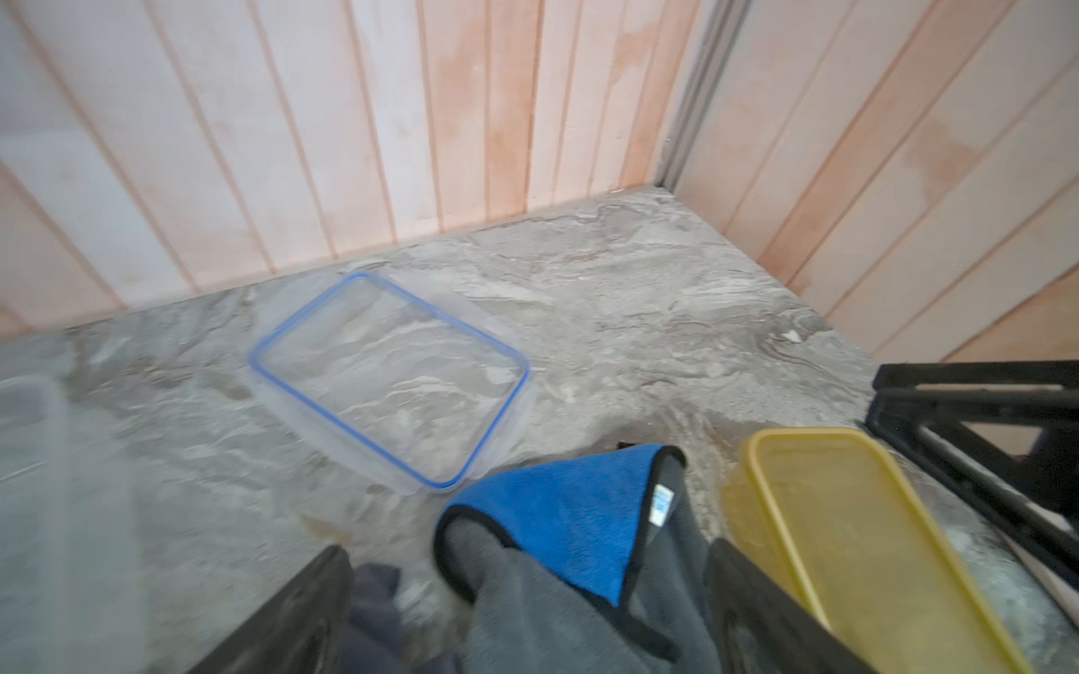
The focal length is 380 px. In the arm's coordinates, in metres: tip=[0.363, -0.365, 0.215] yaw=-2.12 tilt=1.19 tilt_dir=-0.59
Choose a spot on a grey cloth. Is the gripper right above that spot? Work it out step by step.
Grey cloth: at (537, 628)
Spot straight below the gripper: (499, 635)
Offset right in the picture ≈ 0.023 m
Offset up in the picture ≈ 0.005 m
Picture right, in the arm's axes = (cos(yaw), sin(yaw)) = (cos(-2.12), sin(-2.12)) = (-0.522, -0.853)
Picture up, in the arm's axes = (-sin(yaw), cos(yaw)) = (0.853, -0.522)
Move = offset right × picture right + offset up × picture up = 0.023 × (-0.522, -0.853) + 0.005 × (0.853, -0.522) = (-0.008, -0.022) m
New position = tip + move = (0.363, -0.365) + (-0.008, -0.022) = (0.355, -0.387) m
Distance to move = √((-0.008)² + (-0.022)²) = 0.023 m
Lined up (within 0.02 m)? 0.023 ≥ 0.02, so no
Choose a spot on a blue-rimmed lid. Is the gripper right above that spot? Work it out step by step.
Blue-rimmed lid: at (391, 370)
Spot straight below the gripper: (499, 635)
Offset right in the picture ≈ -0.111 m
Offset up in the picture ≈ 0.196 m
Picture right, in the arm's axes = (cos(yaw), sin(yaw)) = (cos(-2.12), sin(-2.12)) = (-0.522, -0.853)
Picture up, in the arm's axes = (-sin(yaw), cos(yaw)) = (0.853, -0.522)
Move = offset right × picture right + offset up × picture up = -0.111 × (-0.522, -0.853) + 0.196 × (0.853, -0.522) = (0.225, -0.008) m
New position = tip + move = (0.363, -0.365) + (0.225, -0.008) = (0.588, -0.373) m
Distance to move = √(0.225² + (-0.008)²) = 0.225 m
Lined up (within 0.02 m)? 0.225 ≥ 0.02, so no
